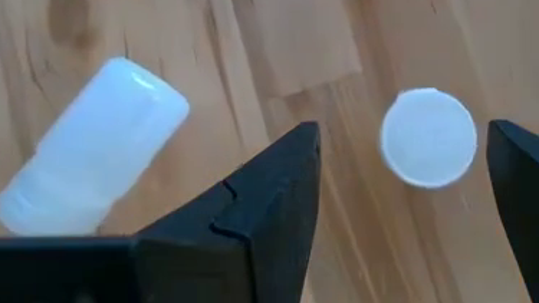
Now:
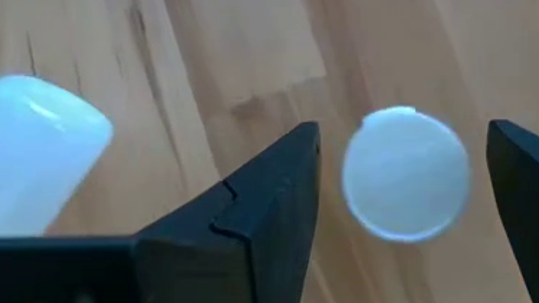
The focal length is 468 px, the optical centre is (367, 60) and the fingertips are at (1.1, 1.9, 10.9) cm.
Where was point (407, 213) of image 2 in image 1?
[430, 168]
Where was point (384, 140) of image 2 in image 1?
[414, 112]
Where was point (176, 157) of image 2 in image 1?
[237, 131]
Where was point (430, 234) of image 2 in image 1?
[445, 183]
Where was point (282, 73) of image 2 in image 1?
[326, 69]
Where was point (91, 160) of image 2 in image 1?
[170, 131]
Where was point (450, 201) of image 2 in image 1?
[461, 162]
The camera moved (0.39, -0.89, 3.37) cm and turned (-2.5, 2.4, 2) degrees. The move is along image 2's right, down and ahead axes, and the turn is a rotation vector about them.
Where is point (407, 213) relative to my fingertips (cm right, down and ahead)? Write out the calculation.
Match in image 1: (430, 168)
Lens distortion: small
Corrected for the turn = (430, 168) rotated by (2.5, -2.4, -2) degrees = (413, 144)
Disparity in y = 144 - 213 = -69 px
Pixels from centre = 144 - 60 = 84 px
Depth = (focal length * move down - pixels from centre * move ahead) / disparity = (468 * (-0.89) - 84 * 3.37) / (-69) = (-416.52 - 283.08) / (-69) = -699.6 / (-69) = 10.1 cm
Right of the camera = (x - centre x) * depth / focal length = (407 - 367) * 10.1 / 468 = 0.9 cm
Down from the camera = (y - centre y) * depth / focal length = (213 - 60) * 10.1 / 468 = 3.3 cm
Offset = (right, down, depth) - fingertips = (0.9, 3.3, 10.1) - (1.1, 1.9, 10.9) = (-0.2, 1.4, -0.8) cm
Would the fingertips close on that exact spot? maybe
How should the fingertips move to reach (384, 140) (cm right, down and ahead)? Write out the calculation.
Match in image 1: (414, 112)
Lens distortion: small
Corrected for the turn = (414, 112) rotated by (2.5, -2.4, -2) degrees = (396, 90)
Disparity in y = 90 - 140 = -50 px
Pixels from centre = 90 - 60 = 30 px
Depth = (focal length * move down - pixels from centre * move ahead) / disparity = (468 * (-0.89) - 30 * 3.37) / (-50) = (-416.52 - 101.1) / (-50) = -517.62 / (-50) = 10.4 cm
Right of the camera = (x - centre x) * depth / focal length = (384 - 367) * 10.4 / 468 = 0.4 cm
Down from the camera = (y - centre y) * depth / focal length = (140 - 60) * 10.4 / 468 = 1.8 cm
Offset = (right, down, depth) - fingertips = (0.4, 1.8, 10.4) - (1.1, 1.9, 10.9) = (-0.7, -0.1, -0.5) cm
Would the fingertips close on that exact spot? yes
